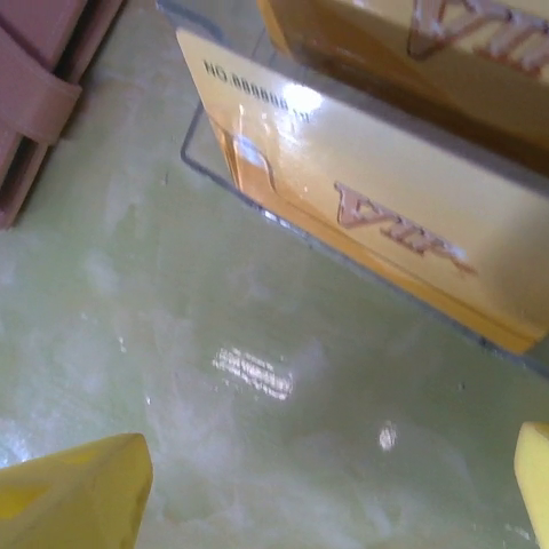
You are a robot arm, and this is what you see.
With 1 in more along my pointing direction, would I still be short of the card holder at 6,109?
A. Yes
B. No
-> A
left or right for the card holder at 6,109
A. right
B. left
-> B
